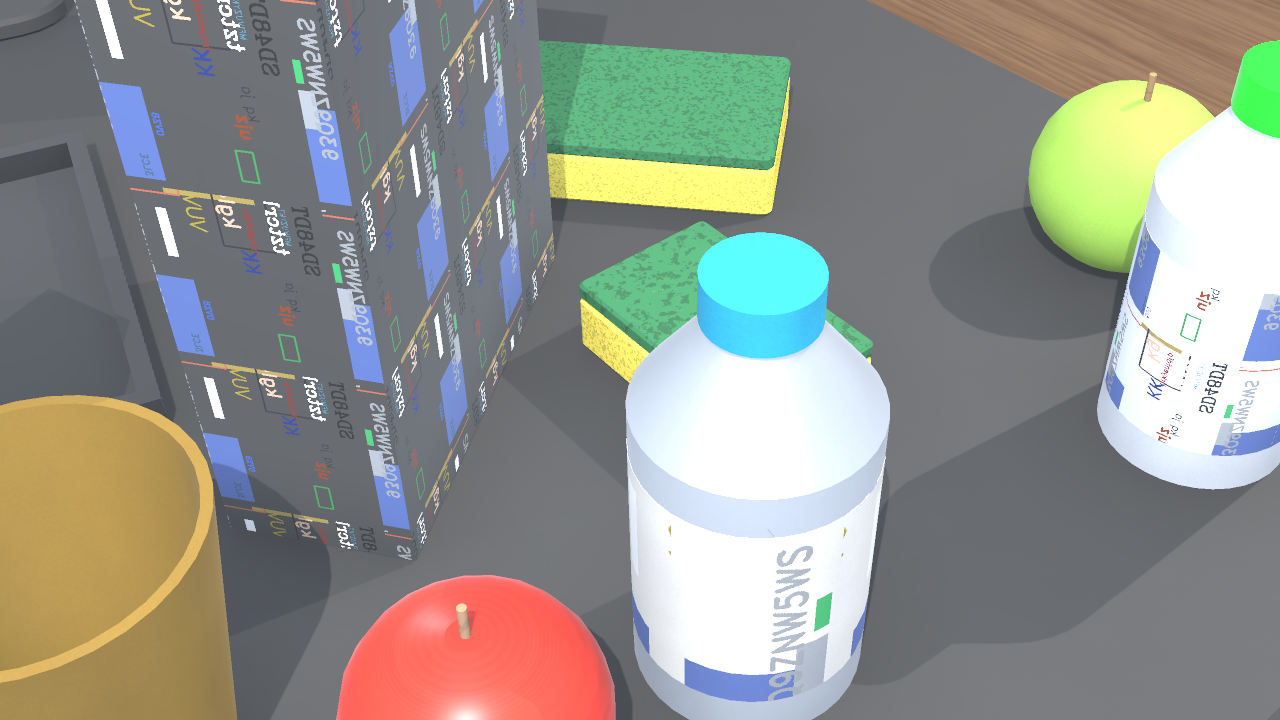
the sponge @ (x=664, y=126) depth value ... 58.9 cm.
spatial distance the spot at (x=43, y=700) to the spot at (x=1067, y=21) ... 207.0 cm.
the spot at (x=1215, y=316) range from camera ... 43.9 cm.
